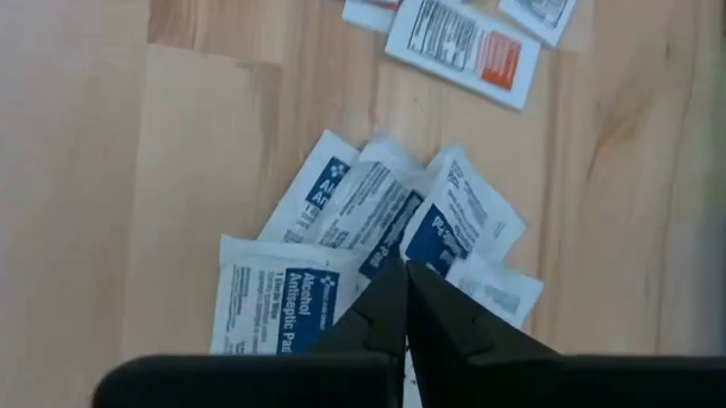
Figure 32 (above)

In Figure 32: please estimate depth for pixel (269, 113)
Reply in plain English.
Pixel (269, 113) sits about 135 millimetres away.
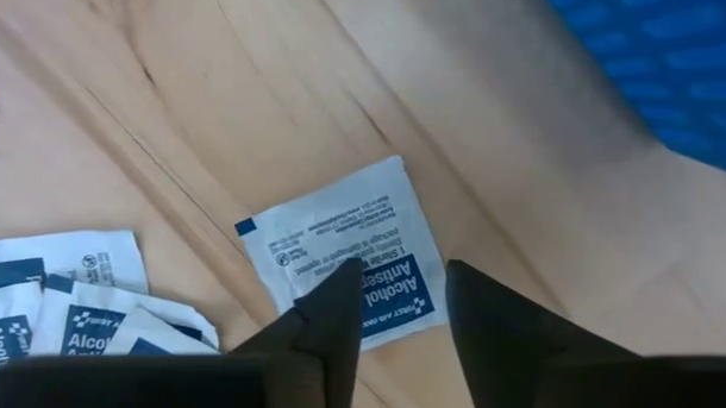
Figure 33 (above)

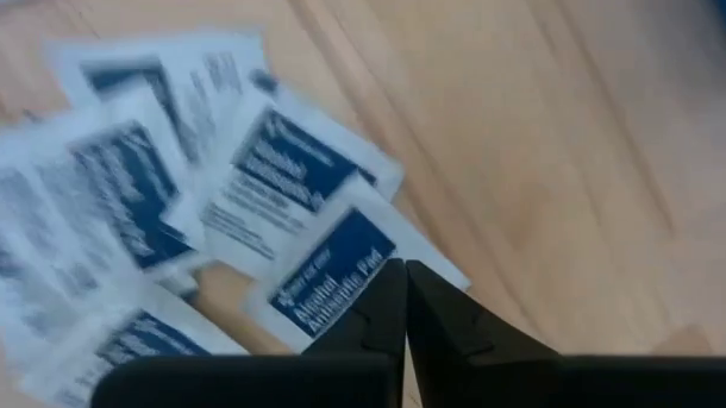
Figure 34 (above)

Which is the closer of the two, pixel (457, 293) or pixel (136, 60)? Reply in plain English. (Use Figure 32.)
I'd say pixel (457, 293).
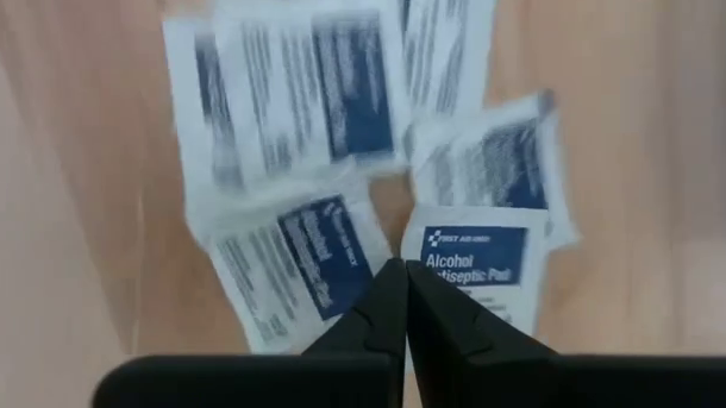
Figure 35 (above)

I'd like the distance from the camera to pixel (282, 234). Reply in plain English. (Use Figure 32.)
Roughly 134 millimetres.
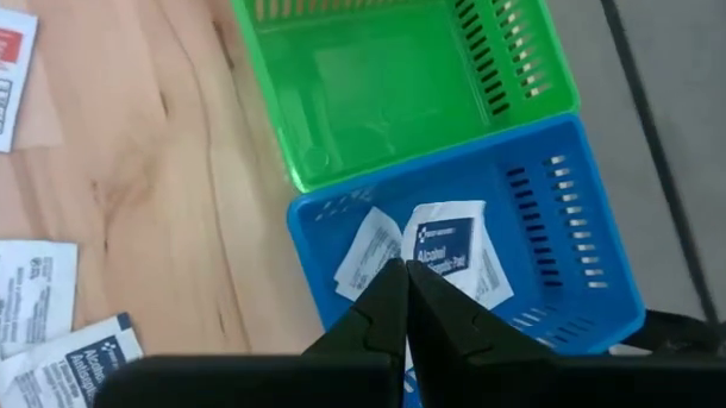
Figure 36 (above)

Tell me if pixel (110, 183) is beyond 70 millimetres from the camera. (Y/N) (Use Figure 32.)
Y
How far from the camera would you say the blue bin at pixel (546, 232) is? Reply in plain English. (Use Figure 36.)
The depth is 221 millimetres.
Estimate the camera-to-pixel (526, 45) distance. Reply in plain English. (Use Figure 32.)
The camera is 161 millimetres from pixel (526, 45).
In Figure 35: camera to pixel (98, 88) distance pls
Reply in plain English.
That's 98 millimetres.
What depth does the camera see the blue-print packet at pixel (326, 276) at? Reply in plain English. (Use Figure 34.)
It's about 113 millimetres away.
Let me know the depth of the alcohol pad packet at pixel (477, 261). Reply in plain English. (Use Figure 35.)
The alcohol pad packet at pixel (477, 261) sits about 120 millimetres away.
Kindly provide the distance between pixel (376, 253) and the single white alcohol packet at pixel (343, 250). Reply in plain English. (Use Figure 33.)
About 8 millimetres.
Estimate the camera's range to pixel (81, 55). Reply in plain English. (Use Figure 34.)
Pixel (81, 55) sits about 100 millimetres away.
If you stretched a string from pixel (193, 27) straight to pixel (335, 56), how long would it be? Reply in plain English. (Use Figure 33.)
It comes to 32 millimetres.
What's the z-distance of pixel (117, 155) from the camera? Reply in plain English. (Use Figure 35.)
It's roughly 101 millimetres from the lens.
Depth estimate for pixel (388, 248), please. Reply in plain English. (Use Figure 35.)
115 millimetres.
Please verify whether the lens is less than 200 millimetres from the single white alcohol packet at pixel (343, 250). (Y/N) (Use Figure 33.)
Y
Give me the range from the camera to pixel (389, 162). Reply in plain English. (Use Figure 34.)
113 millimetres, roughly.
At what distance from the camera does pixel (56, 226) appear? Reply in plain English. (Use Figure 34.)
About 100 millimetres from the camera.
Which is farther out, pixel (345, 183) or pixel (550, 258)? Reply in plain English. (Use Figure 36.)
Pixel (550, 258), it's more distant.
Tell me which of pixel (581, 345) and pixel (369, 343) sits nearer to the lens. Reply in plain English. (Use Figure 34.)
Pixel (369, 343) is closest.
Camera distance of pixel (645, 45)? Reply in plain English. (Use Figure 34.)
Somewhere near 121 millimetres.
